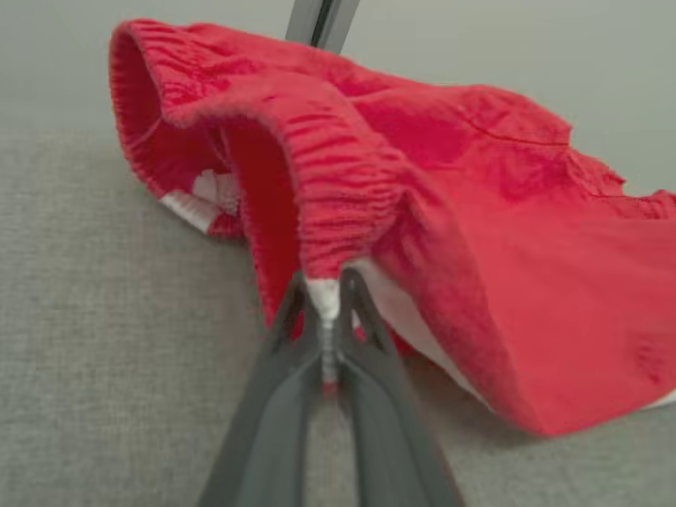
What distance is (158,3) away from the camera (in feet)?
1.469

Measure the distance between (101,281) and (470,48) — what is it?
0.540m

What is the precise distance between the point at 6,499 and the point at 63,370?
0.032 m

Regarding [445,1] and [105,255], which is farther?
[445,1]

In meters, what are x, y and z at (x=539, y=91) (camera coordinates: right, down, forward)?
(0.275, -0.221, 0.625)

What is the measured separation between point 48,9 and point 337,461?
0.496m

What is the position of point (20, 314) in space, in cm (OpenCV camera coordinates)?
(-8.8, 1.7, 12.7)

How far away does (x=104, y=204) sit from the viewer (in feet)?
0.555

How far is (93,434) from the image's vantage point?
0.363 ft

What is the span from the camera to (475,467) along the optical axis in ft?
0.456

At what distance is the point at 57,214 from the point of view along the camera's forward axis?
159 millimetres

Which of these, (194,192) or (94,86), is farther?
(94,86)

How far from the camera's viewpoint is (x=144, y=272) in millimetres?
152

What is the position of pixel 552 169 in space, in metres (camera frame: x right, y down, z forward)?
(0.116, -0.046, 0.249)

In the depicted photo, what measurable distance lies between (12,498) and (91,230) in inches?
3.43

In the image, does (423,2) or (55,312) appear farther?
(423,2)

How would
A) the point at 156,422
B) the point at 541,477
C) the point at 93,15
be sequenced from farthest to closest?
1. the point at 93,15
2. the point at 541,477
3. the point at 156,422

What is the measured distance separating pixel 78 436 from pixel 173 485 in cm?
2.5

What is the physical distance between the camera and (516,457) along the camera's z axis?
147mm

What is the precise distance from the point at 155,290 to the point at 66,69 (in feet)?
1.444

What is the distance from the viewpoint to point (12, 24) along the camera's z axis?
16.83 inches

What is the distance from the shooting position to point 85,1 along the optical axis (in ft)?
1.407

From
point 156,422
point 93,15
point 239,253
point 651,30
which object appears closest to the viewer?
point 156,422
